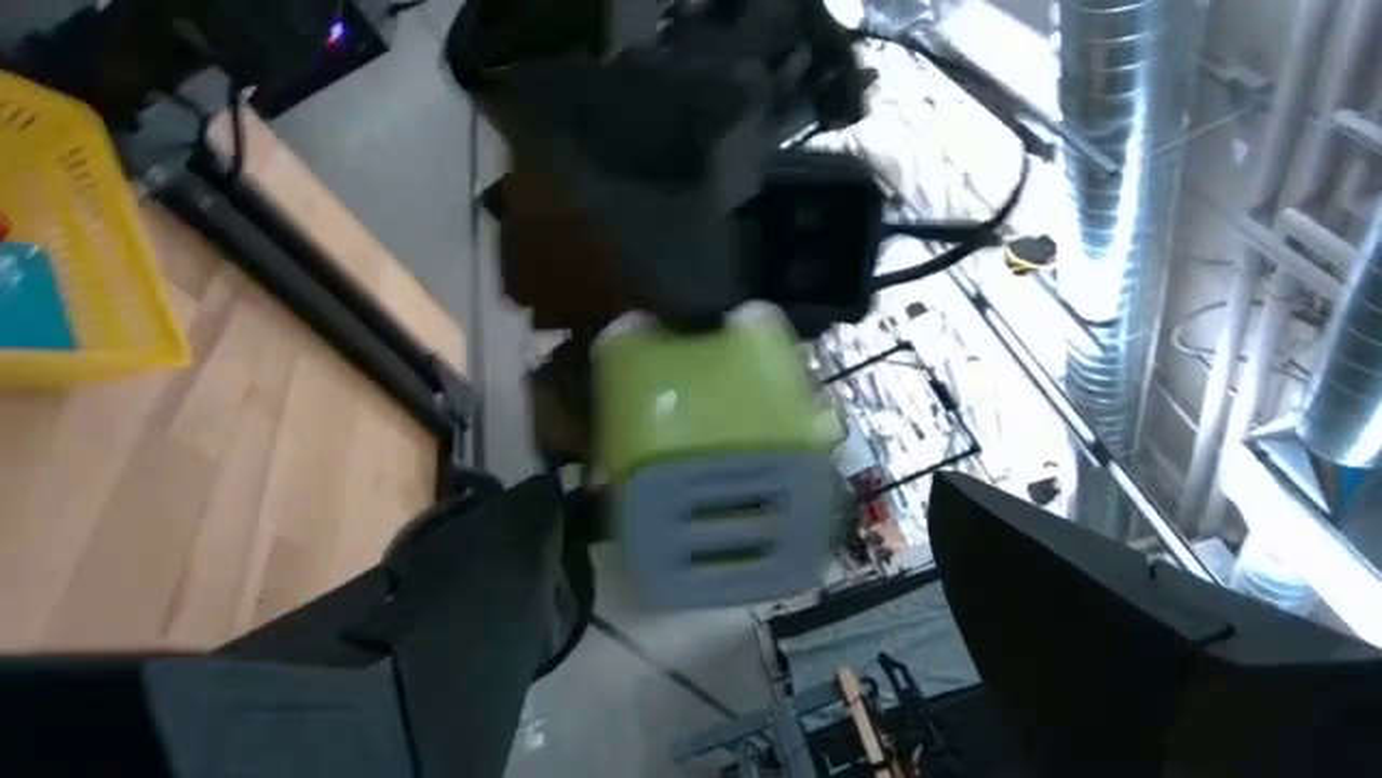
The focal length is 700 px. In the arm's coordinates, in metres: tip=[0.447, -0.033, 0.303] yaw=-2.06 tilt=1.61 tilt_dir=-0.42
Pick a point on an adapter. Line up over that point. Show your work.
Adapter: pixel (709, 467)
Spot straight below the gripper: below the image
Gap right in the image ≈ -0.013 m
Gap up in the image ≈ -0.010 m, ignoring height (the point only appears above the landing spot because of the viewpoint)
Image right, in the arm's axes = (cos(yaw), sin(yaw)) = (cos(-2.06), sin(-2.06)) = (-0.470, -0.883)
Image up, in the arm's axes = (-sin(yaw), cos(yaw)) = (0.883, -0.470)
Move = gap right × image right + gap up × image up = -0.013 × (-0.470, -0.883) + (-0.010) × (0.883, -0.470) = (-0.003, 0.016) m
Goal = tip + move = (0.447, -0.033) + (-0.003, 0.016) = (0.444, -0.017) m
Distance to move = √((-0.003)² + 0.016²) = 0.016 m
Already lined up (within 0.02 m)? 0.016 < 0.02, so yes
